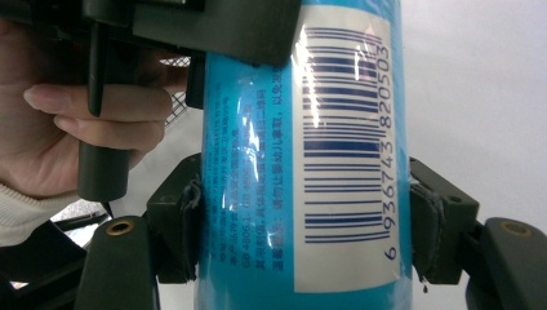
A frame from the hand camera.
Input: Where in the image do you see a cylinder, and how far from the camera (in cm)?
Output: (258, 162), 6.3 centimetres
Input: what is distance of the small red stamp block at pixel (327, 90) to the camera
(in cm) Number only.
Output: not in the image
